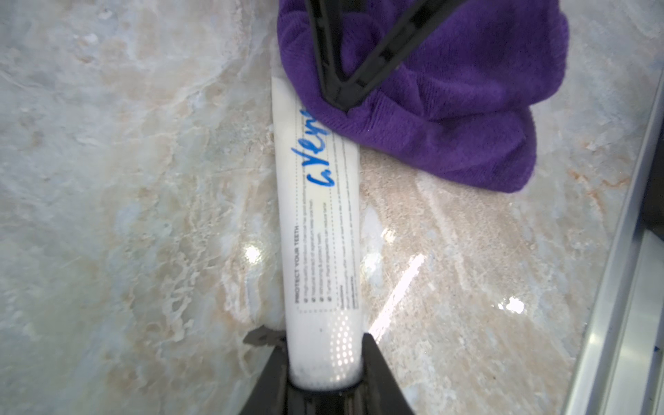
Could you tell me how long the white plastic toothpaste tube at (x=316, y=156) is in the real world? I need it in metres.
It measures roughly 0.105 metres.
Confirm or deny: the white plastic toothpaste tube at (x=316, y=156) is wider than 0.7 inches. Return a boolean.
true
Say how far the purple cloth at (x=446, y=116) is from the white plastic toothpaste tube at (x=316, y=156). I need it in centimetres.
I get 7.2 centimetres.
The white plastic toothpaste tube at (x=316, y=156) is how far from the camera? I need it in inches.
I'd say 4.3 inches.
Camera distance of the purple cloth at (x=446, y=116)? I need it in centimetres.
Maybe 12.2 centimetres.
